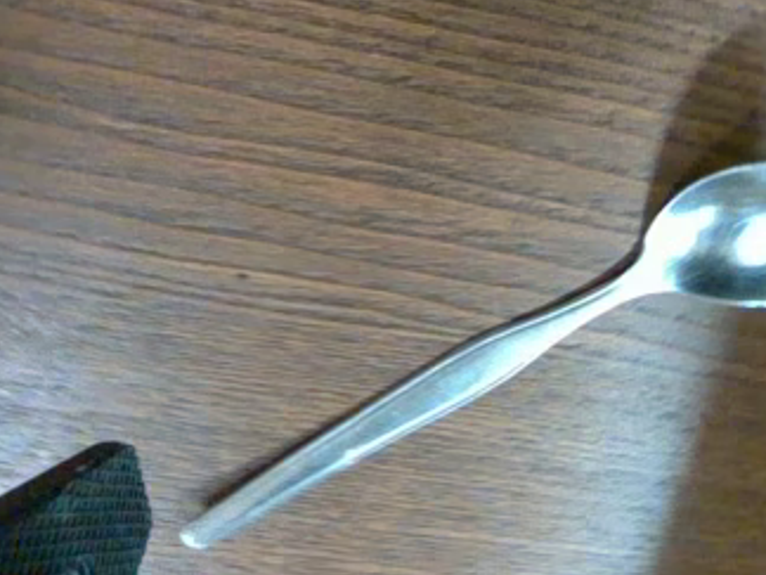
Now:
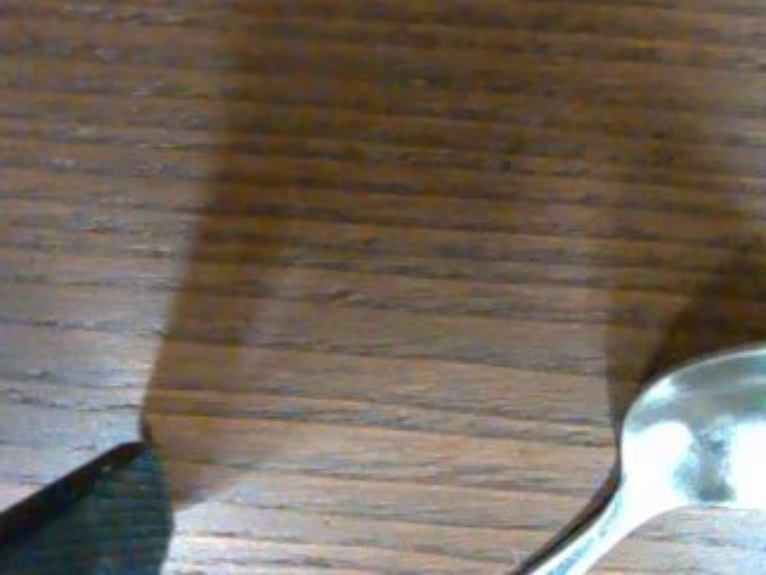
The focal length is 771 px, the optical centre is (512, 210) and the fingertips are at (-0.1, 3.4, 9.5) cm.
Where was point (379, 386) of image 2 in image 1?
[417, 156]
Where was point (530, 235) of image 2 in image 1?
[545, 49]
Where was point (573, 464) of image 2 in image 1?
[549, 235]
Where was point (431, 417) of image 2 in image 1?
[452, 186]
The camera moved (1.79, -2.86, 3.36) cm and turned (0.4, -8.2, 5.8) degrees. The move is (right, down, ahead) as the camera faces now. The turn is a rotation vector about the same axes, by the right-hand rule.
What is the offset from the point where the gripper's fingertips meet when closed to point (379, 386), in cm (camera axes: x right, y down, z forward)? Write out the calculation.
Match in image 1: (417, 156)
Lens distortion: small
Corrected for the turn = (417, 156) rotated by (-0.4, 8.2, -5.8) degrees = (523, 166)
Shift in y = 166 − 386 = -220 px
Pixels from centre = 166 − 210 = -44 px
Depth = (focal length × move down − pixels from centre × move ahead) / shift = (771 × (-2.86) − (-44) × 3.36) / (-220) = (-2205.06 − (-147.84)) / (-220) = -2057.22 / (-220) = 9.4 cm
Right of the camera = (x − centre x) × depth / focal length = (379 − 512) × 9.4 / 771 = -1.6 cm
Down from the camera = (y − centre y) × depth / focal length = (386 − 210) × 9.4 / 771 = 2.1 cm
Offset = (right, down, depth) − fingertips = (-1.6, 2.1, 9.4) − (-0.1, 3.4, 9.5) = (-1.5, -1.3, -0.1) cm
Between the fingers? maybe
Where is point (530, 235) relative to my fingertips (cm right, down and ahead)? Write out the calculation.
Match in image 1: (545, 49)
Lens distortion: small
Corrected for the turn = (545, 49) rotated by (-0.4, 8.2, -5.8) degrees = (640, 44)
Shift in y = 44 − 235 = -191 px
Pixels from centre = 44 − 210 = -166 px
Depth = (focal length × move down − pixels from centre × move ahead) / shift = (771 × (-2.86) − (-166) × 3.36) / (-191) = (-2205.06 − (-557.76)) / (-191) = -1647.3 / (-191) = 8.6 cm
Right of the camera = (x − centre x) × depth / focal length = (530 − 512) × 8.6 / 771 = 0.2 cm
Down from the camera = (y − centre y) × depth / focal length = (235 − 210) × 8.6 / 771 = 0.3 cm
Offset = (right, down, depth) − fingertips = (0.2, 0.3, 8.6) − (-0.1, 3.4, 9.5) = (0.3, -3.1, -0.9) cm
Between the fingers? no
